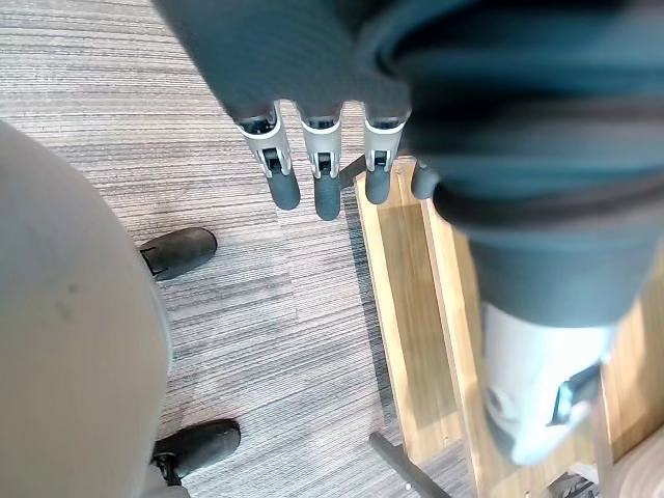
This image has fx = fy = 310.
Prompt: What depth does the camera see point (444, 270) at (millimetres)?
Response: Depth: 395 mm.

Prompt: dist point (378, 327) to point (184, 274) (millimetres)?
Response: The distance is about 385 mm.

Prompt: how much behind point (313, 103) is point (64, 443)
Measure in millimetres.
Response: Point (64, 443) is farther by 30 mm.

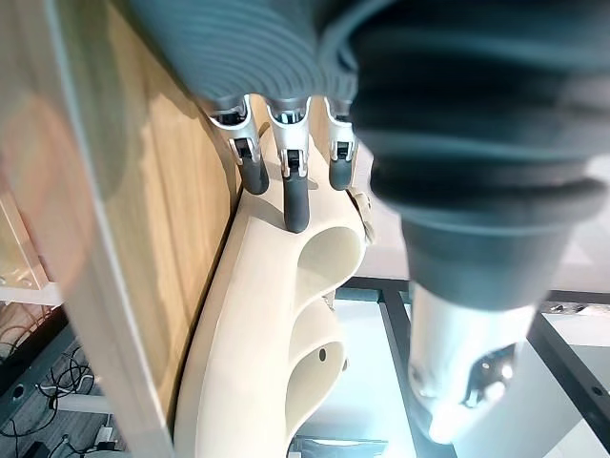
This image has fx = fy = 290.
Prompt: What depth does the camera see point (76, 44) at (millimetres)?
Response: Depth: 36 mm.

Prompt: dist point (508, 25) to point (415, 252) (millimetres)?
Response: The distance is about 47 mm.

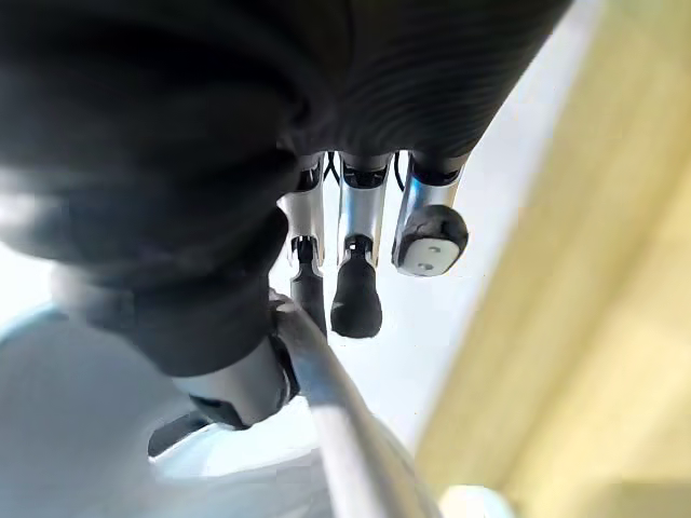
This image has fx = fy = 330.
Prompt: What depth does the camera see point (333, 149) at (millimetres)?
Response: Depth: 76 mm.

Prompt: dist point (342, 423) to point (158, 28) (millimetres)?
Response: The distance is about 68 mm.

